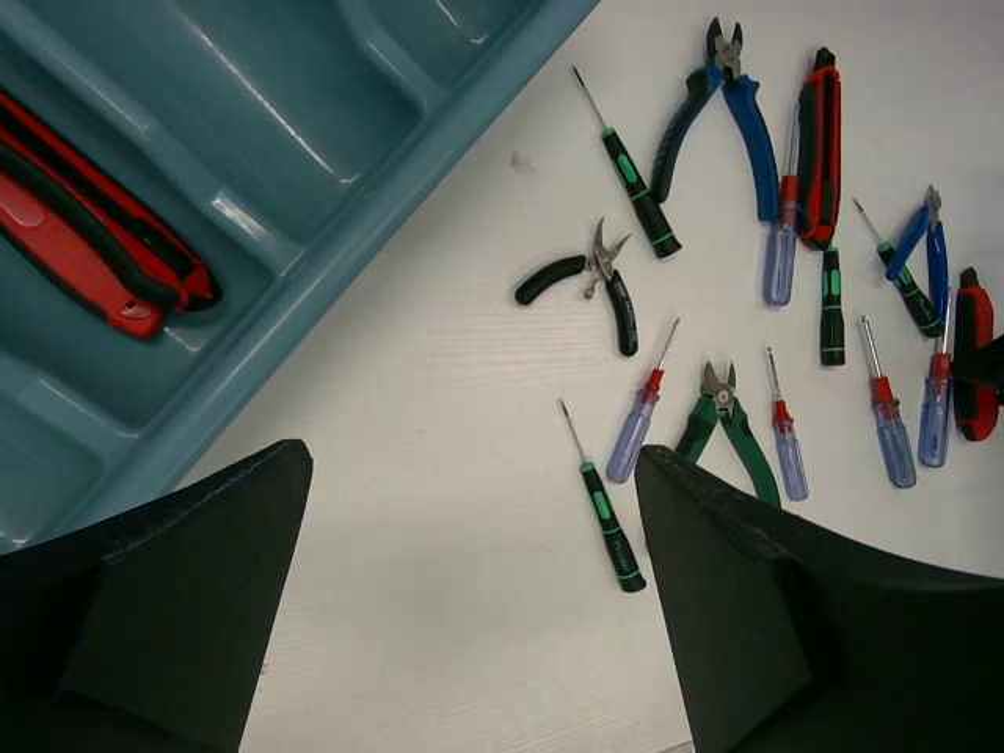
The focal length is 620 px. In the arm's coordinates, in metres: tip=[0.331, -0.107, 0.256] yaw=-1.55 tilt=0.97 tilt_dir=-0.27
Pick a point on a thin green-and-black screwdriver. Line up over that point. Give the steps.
Thin green-and-black screwdriver: at (618, 548)
Spot straight below the gripper: (336, 422)
Offset right in the picture ≈ 0.191 m
Offset up in the picture ≈ -0.089 m
Picture right, in the arm's axes = (cos(yaw), sin(yaw)) = (cos(-1.55), sin(-1.55)) = (0.021, -1.000)
Picture up, in the arm's axes = (-sin(yaw), cos(yaw)) = (1.000, 0.021)
Move = offset right * picture right + offset up * picture up = 0.191 * (0.021, -1.000) + (-0.089) * (1.000, 0.021) = (-0.085, -0.193) m
Target = tip + move = (0.331, -0.107) + (-0.085, -0.193) = (0.246, -0.300) m
Length of the move = sqrt((-0.085)^2 + (-0.193)^2) = 0.211 m
Lined up before moving (within 0.02 m)? 0.211 >= 0.02, so no
